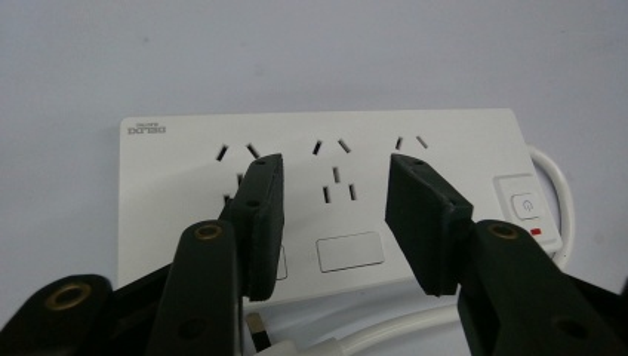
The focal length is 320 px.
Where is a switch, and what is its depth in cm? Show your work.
Position in the image: (351, 251)
Edge pixels: (318, 256), (381, 246)
Apparent size = sqrt((381 - 318)^2 + (256 - 246)^2) = 64 px
Real size: about 2.9 cm
Distance from the camera = focal length * real size / apparent size = 320 * 2.9 / 64 = 14.5 cm
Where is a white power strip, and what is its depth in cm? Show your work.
Position in the image: (185, 153)
Edge pixels: (336, 113), (340, 291)
Apparent size = sqrt((340 - 336)^2 + (291 - 113)^2) = 178 px
Real size: about 8.2 cm
Distance from the camera = focal length * real size / apparent size = 320 * 8.2 / 178 = 14.7 cm
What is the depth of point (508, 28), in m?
0.250
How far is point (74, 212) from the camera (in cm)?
14.2
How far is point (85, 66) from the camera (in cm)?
16.3
